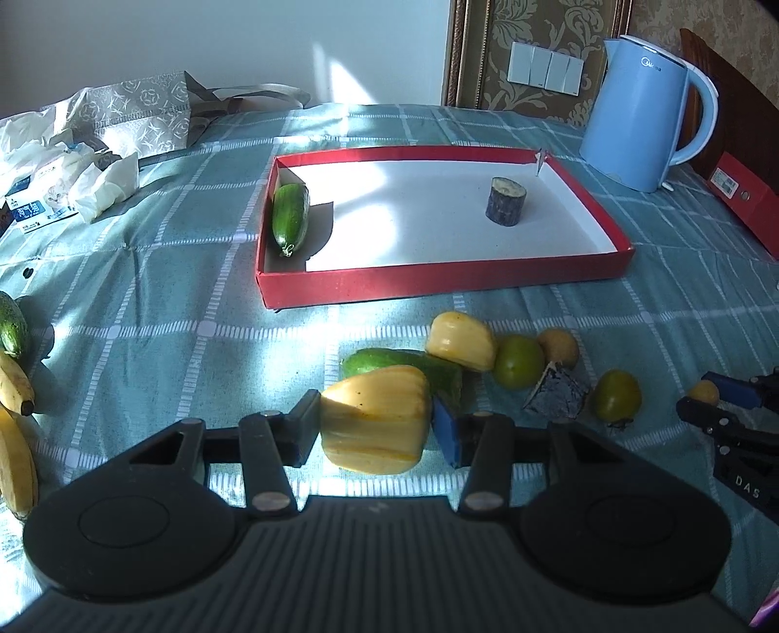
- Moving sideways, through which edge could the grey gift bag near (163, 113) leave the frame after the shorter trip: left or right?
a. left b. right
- a.
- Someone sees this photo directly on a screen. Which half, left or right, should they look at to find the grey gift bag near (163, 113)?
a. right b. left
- b.
